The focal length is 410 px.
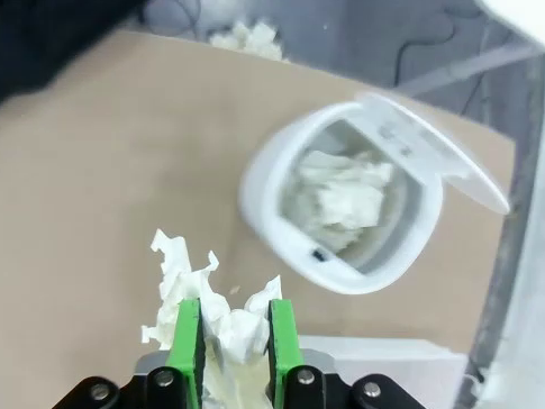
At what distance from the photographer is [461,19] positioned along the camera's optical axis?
142.1 cm

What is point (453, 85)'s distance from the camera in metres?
1.427

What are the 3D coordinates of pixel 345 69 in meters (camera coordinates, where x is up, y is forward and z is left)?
(0.463, 1.332, -0.247)

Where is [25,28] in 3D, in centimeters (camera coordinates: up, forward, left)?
(15.6, 28.6, 21.2)

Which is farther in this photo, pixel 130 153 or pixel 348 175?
pixel 130 153

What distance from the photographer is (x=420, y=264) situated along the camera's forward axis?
1.505 ft

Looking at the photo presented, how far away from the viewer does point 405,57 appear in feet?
4.520

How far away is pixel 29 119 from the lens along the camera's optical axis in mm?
353

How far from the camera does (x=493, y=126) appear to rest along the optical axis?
4.862 feet

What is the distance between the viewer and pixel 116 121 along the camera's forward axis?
374 millimetres

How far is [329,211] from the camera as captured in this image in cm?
32.3

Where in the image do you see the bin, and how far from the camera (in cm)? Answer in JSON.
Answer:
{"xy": [273, 165], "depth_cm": 28.0}

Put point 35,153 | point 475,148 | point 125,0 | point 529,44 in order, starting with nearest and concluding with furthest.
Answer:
1. point 125,0
2. point 35,153
3. point 475,148
4. point 529,44

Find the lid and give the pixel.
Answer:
(443, 156)

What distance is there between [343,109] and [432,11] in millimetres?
1420

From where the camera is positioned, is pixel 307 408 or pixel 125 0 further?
pixel 125 0

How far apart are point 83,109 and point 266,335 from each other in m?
0.320

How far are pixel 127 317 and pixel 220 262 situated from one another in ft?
0.374

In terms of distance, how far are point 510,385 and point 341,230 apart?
1.516 meters
